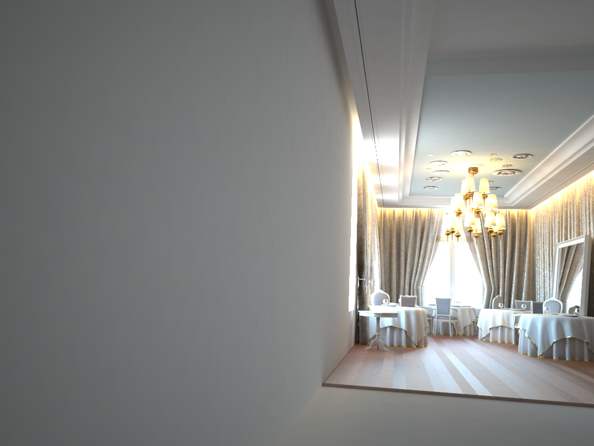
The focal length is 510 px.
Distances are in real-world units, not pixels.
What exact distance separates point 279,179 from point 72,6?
2.57m

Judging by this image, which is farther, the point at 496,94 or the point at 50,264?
the point at 496,94

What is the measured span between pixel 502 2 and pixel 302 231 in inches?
145

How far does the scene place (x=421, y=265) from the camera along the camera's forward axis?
676 inches

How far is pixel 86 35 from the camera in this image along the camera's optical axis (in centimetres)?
148

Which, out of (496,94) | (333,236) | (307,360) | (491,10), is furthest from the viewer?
(496,94)

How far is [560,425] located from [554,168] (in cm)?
819

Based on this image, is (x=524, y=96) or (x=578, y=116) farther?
(x=578, y=116)

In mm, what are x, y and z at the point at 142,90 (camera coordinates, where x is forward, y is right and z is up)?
(1818, -544, 469)

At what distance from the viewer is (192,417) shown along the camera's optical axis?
2.32 meters

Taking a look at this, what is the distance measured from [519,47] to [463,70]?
77 centimetres

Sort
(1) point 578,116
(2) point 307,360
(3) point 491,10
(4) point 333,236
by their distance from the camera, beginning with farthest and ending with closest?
1. (1) point 578,116
2. (4) point 333,236
3. (3) point 491,10
4. (2) point 307,360

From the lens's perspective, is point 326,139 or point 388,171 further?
point 388,171

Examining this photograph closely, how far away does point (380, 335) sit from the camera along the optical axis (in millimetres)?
11344

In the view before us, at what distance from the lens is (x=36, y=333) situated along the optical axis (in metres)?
1.30

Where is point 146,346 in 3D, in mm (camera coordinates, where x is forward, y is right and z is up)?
(1878, -550, -450)

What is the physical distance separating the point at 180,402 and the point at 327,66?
5095mm

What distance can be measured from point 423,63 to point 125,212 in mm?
6137

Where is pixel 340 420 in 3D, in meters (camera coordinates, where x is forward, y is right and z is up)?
(4.79, 0.40, -1.83)

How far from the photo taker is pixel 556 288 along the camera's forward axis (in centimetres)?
1335

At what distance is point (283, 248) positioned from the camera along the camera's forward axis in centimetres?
413

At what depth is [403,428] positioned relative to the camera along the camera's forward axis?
459cm

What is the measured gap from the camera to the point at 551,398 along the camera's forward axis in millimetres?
6072
